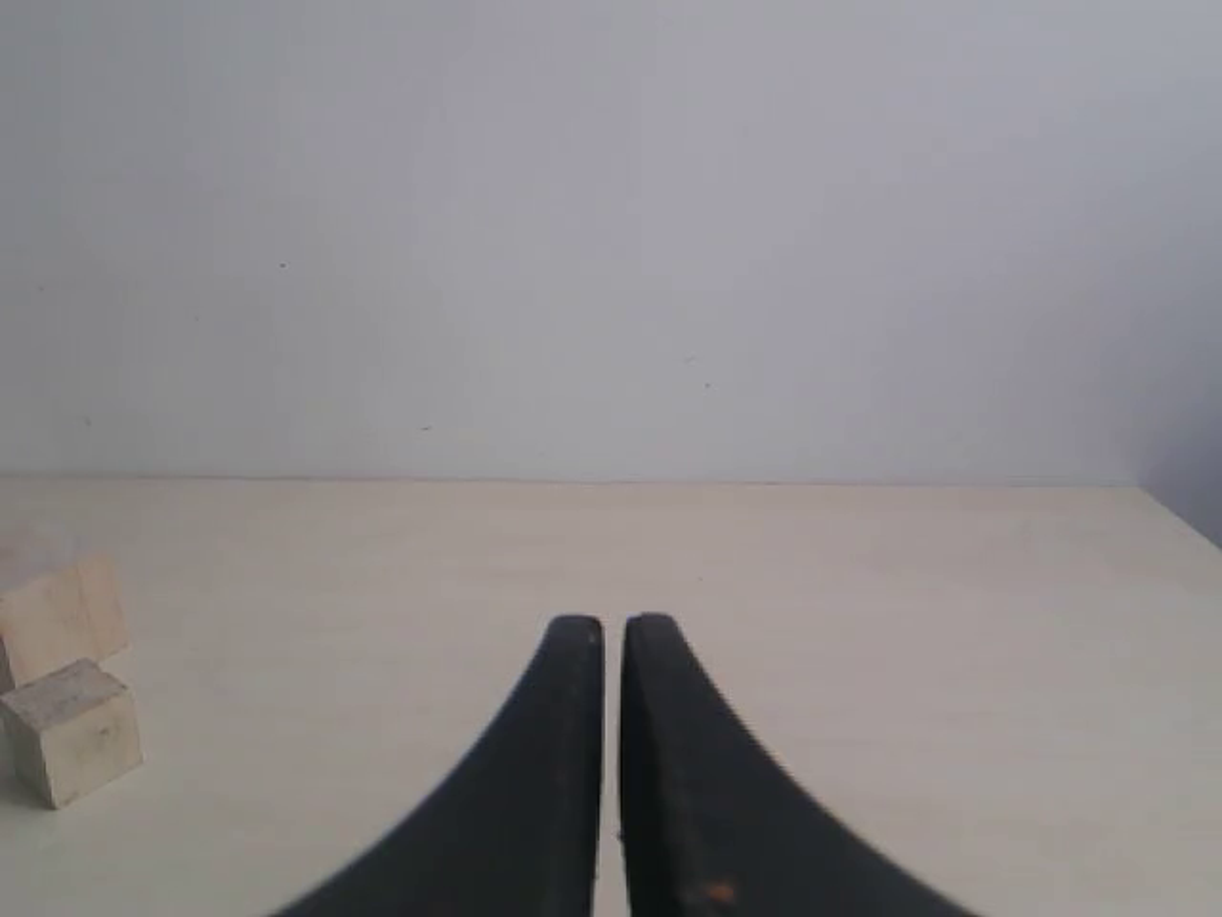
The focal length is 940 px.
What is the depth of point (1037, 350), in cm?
66.6
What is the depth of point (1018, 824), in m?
0.405
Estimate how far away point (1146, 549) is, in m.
0.631
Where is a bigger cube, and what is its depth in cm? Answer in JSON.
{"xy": [63, 616], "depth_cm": 48.3}
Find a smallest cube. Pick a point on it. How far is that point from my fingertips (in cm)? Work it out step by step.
Where the fingertips would meet: at (604, 670), depth: about 12.0 cm
Smallest cube: at (75, 734), depth: about 40.0 cm
Ahead = object depth - fingertip depth = 40.0 - 12.0 = 28.0 cm
Right of the fingertips: about -22.4 cm
Down from the fingertips: about 10.0 cm
Distance = sqrt(ahead^2 + right^2 + down^2) = sqrt(28.0^2 + (-22.4)^2 + 10.0^2) = 37.2 cm
